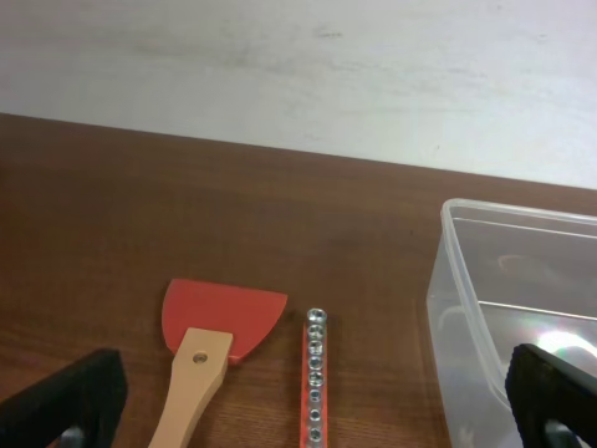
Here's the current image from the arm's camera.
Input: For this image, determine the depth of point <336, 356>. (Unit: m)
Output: 0.306
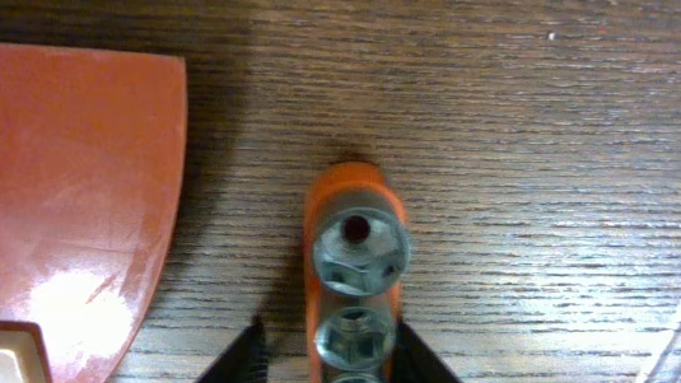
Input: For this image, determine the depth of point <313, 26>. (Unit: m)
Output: 0.075
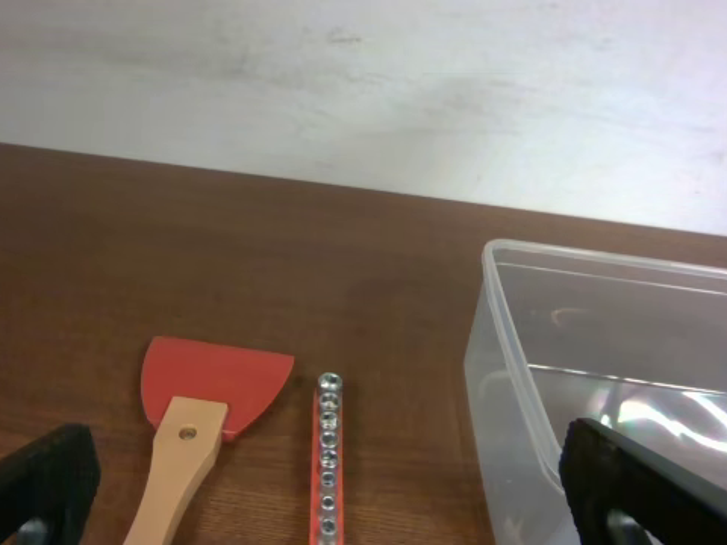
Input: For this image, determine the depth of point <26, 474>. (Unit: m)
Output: 0.071
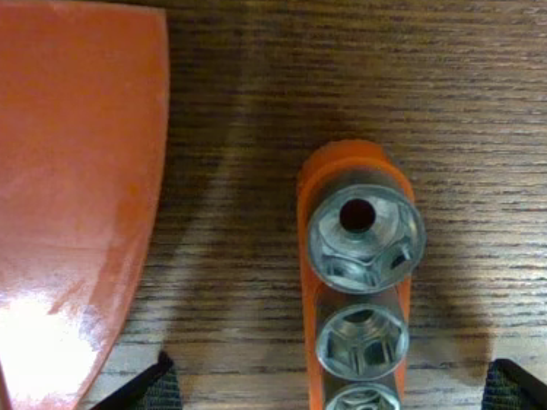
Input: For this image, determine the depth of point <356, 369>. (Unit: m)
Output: 0.070
